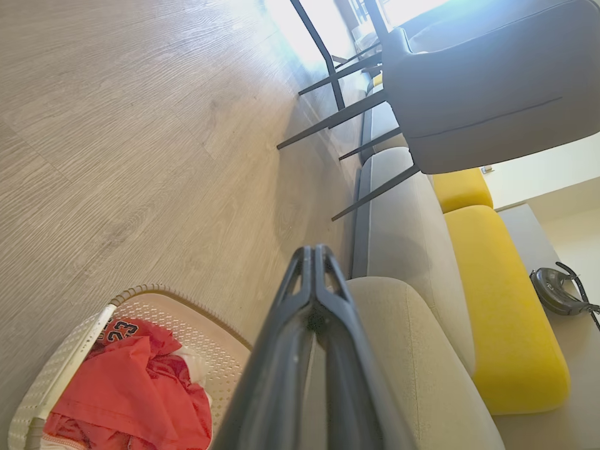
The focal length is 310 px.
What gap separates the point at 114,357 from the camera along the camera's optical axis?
39.9cm

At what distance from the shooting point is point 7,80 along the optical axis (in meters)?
0.473

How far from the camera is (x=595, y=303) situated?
5.755 ft

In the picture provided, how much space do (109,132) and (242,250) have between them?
0.375 m

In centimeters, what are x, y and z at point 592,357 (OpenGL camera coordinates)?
(150.4, -69.2, -143.8)

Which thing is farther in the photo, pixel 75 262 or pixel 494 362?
pixel 494 362

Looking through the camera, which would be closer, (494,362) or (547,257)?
(494,362)

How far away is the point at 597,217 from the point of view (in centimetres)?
204.9

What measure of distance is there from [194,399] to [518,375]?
1.372 meters

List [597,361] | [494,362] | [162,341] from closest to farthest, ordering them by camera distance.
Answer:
[162,341] → [494,362] → [597,361]

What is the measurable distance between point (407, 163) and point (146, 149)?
128.2 cm

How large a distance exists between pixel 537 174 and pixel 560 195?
0.785 feet

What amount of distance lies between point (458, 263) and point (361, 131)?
110.4 centimetres

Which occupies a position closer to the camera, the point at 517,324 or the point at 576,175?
the point at 517,324

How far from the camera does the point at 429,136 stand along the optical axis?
96.6 cm

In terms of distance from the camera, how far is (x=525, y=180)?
224.2 centimetres

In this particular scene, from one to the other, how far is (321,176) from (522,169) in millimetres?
1997

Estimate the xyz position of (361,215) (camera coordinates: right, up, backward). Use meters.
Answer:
(0.292, 0.046, -1.434)

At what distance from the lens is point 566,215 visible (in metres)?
2.180

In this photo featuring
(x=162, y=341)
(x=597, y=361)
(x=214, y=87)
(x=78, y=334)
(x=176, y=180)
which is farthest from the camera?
(x=597, y=361)

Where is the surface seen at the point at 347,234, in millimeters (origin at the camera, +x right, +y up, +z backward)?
(212, -41, -1364)

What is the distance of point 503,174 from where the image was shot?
2410 millimetres

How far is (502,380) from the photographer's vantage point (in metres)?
1.251
